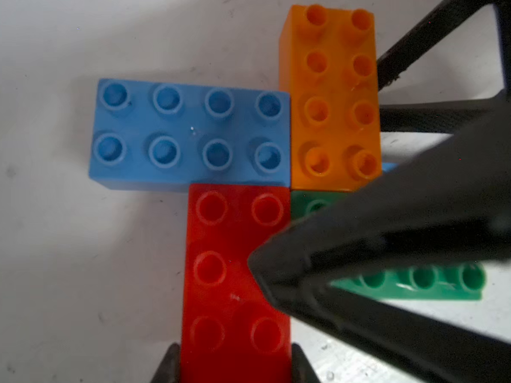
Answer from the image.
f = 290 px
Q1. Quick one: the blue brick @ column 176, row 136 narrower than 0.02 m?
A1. No

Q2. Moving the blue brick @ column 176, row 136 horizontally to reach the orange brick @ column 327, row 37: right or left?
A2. Right

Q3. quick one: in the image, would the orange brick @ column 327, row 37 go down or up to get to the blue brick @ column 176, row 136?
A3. Down

